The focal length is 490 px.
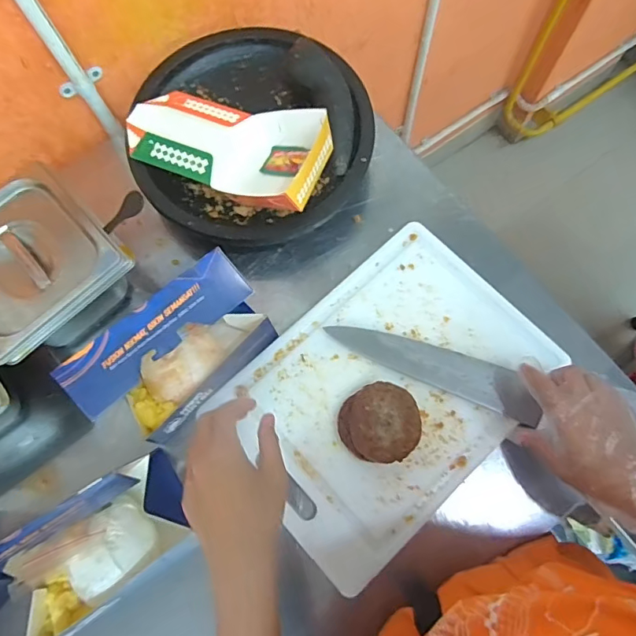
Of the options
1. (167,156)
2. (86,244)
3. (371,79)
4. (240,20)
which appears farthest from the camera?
(371,79)

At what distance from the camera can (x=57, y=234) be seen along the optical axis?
0.520 meters

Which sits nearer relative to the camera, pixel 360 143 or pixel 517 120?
pixel 360 143

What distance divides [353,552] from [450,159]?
1.314 meters

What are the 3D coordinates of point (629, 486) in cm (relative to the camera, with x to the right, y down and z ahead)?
(25.6, 13.9, 40.6)

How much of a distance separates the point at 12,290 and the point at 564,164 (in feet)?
5.253

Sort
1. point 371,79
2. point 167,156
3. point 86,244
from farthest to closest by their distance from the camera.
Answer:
point 371,79 → point 167,156 → point 86,244

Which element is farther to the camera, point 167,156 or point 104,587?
point 167,156

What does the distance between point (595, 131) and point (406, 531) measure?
4.863 feet

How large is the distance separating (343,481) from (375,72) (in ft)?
2.876

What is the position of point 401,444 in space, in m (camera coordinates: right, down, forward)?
(0.085, 0.128, 0.498)

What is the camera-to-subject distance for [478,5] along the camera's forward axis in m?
1.094

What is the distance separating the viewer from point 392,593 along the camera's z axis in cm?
52.9

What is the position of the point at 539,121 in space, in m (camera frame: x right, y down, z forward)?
(0.683, -0.605, 1.519)

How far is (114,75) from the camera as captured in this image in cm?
67.4

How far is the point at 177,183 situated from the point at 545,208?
1404 millimetres

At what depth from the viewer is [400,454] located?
497 mm

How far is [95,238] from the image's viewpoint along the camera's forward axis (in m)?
0.500

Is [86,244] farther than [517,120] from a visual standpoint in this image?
No

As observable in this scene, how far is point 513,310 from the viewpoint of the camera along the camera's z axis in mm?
567

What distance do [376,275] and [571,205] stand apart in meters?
1.313

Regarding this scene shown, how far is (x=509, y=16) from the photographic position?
1201mm

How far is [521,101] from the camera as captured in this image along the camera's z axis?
1.485 meters
